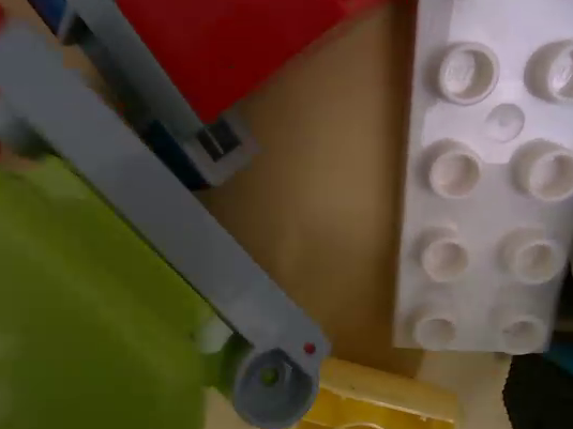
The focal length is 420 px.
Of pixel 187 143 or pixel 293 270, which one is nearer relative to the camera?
pixel 187 143

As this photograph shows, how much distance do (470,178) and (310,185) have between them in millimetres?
32

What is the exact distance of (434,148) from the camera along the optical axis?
2.92 inches

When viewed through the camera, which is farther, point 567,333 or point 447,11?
point 567,333

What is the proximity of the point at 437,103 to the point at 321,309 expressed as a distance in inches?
2.12

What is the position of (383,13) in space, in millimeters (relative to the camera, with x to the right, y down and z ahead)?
(18, -36, 75)

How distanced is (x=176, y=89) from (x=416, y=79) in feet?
0.130

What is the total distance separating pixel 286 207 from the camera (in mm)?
91

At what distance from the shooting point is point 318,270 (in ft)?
0.315

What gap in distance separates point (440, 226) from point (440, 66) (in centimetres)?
2.9

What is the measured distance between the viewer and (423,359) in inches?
4.04

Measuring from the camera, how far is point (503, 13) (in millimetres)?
65

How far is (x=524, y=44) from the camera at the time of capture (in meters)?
0.066

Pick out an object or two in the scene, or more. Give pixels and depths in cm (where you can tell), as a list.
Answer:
- white studded block (496, 169): 7.4 cm
- large green block (68, 341)
- yellow block (372, 420): 8.7 cm

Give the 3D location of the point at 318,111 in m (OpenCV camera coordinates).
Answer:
(0.006, -0.020, 0.083)

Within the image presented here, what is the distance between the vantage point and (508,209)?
0.248ft

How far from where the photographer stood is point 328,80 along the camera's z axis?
0.265 feet
